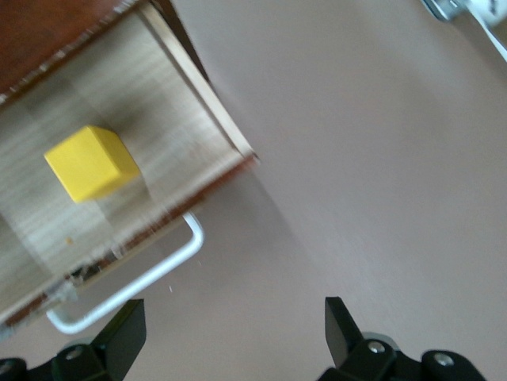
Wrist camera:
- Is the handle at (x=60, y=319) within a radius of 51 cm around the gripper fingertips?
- Yes.
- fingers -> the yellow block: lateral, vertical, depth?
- Left: 12.7 cm / up: 7.2 cm / forward: 10.5 cm.
